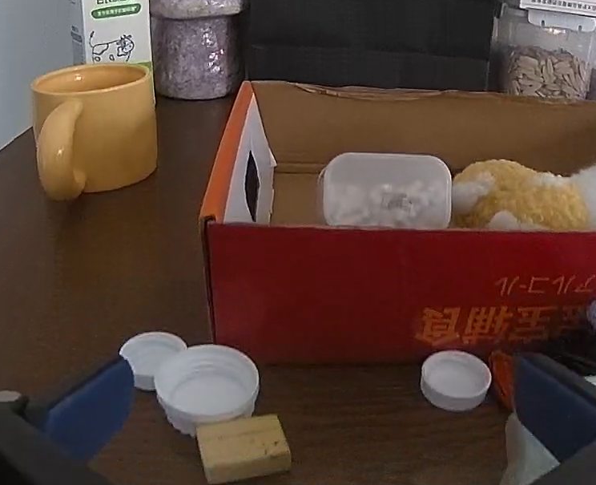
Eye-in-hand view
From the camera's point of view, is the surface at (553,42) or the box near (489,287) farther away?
the surface at (553,42)
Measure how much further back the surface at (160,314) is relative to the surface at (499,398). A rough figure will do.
0.06 meters
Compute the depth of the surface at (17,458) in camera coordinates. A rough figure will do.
0.07 meters
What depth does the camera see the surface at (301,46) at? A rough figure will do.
0.60 meters
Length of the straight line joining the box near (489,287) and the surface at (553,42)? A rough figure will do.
0.44 meters
